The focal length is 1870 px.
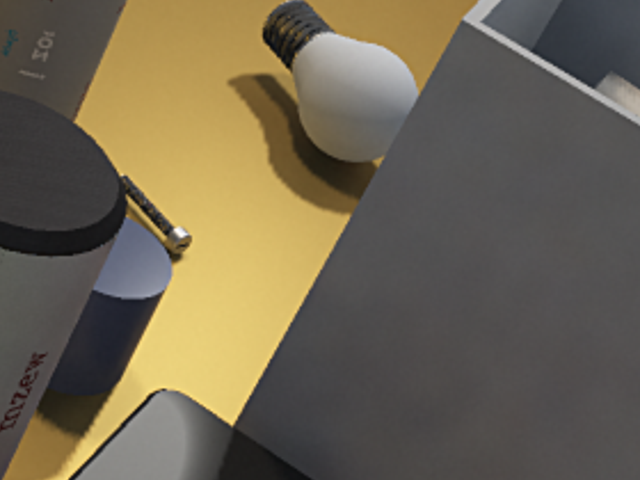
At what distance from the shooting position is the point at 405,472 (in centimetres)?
60.8

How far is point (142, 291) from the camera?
0.589 metres

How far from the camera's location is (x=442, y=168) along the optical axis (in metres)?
0.558

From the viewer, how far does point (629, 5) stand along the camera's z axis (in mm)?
828

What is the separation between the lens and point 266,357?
66.5 centimetres

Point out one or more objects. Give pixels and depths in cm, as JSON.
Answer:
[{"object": "bulb", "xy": [341, 83], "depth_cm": 76.2}]
